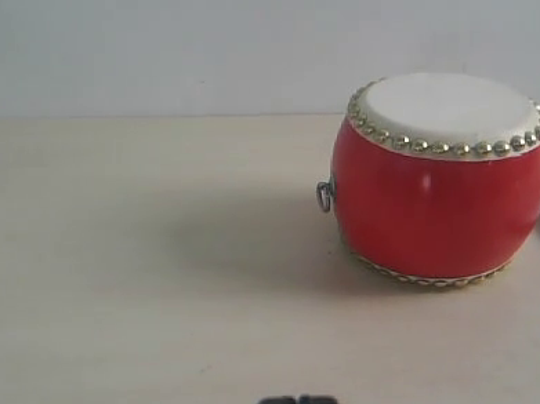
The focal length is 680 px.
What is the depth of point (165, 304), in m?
0.421
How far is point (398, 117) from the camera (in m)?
0.399
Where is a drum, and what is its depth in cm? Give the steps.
Position in the image: (435, 192)
Opposite edges: (336, 139), (538, 214)
Span in the image = sqrt((538 - 336)^2 + (214 - 139)^2) = 215 px
Actual span ≈ 13.3 cm
Depth = focal length * actual span / span in the image = 680 * 13.3 / 215 = 42.1 cm
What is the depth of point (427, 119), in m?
0.397
